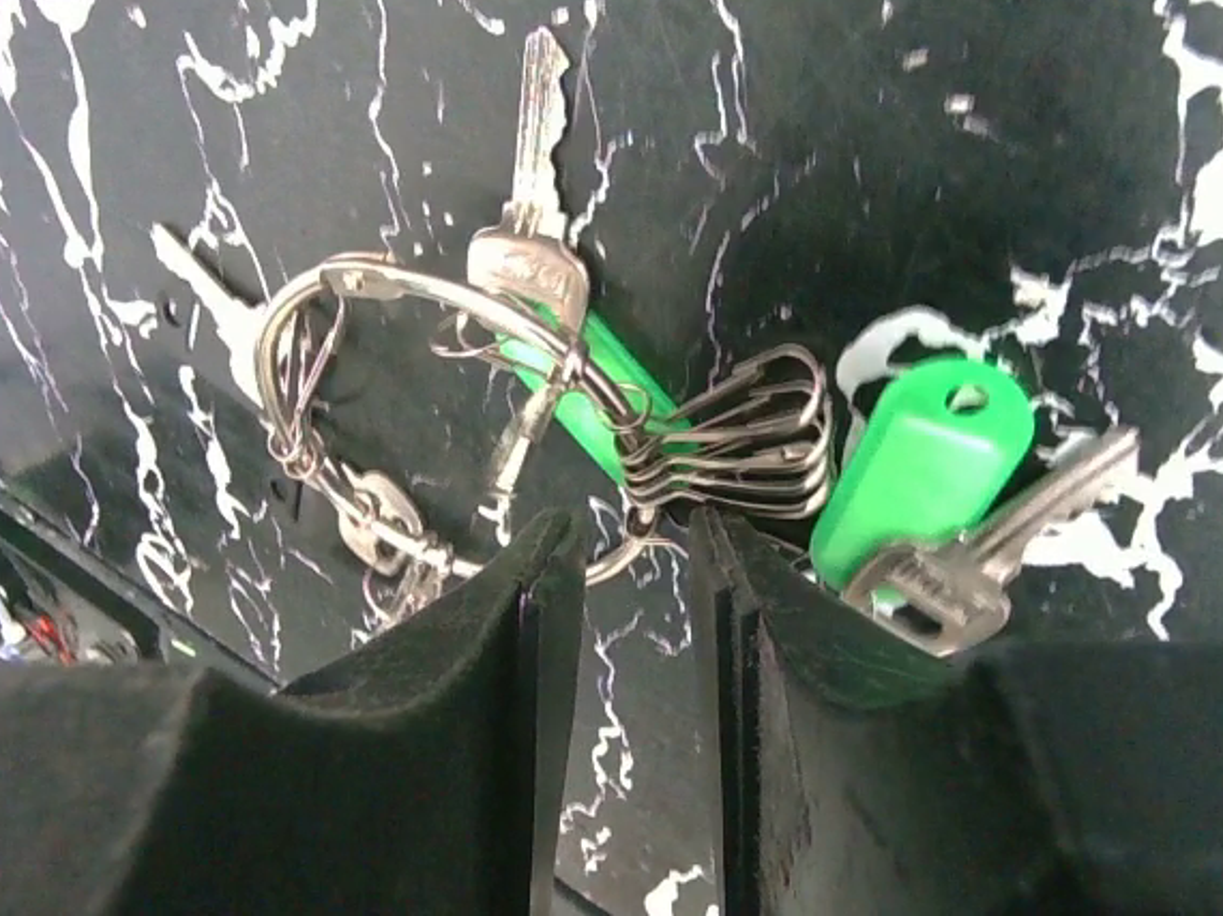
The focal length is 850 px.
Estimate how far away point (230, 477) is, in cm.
23.5
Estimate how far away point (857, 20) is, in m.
0.106
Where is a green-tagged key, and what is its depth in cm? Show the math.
Location: (951, 423)
Edge pixels: (856, 446), (984, 516)
Apparent span = sqrt((984 - 856)^2 + (516 - 446)^2) = 146 px
Real span: about 2.0 cm
Depth = focal length * real span / apparent span = 850 * 2.0 / 146 = 11.6 cm
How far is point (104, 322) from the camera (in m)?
0.228
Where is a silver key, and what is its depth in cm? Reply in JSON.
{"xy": [951, 582], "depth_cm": 12.4}
